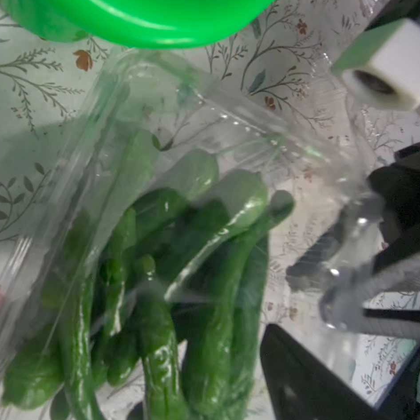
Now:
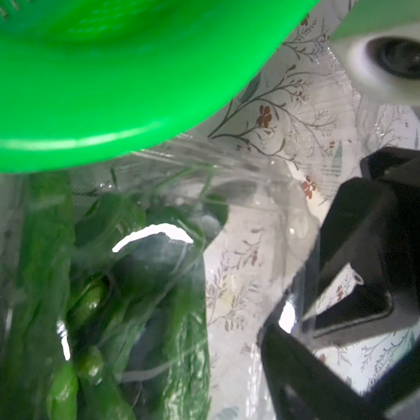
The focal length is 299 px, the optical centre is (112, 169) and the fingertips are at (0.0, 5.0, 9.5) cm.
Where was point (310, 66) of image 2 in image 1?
[308, 68]
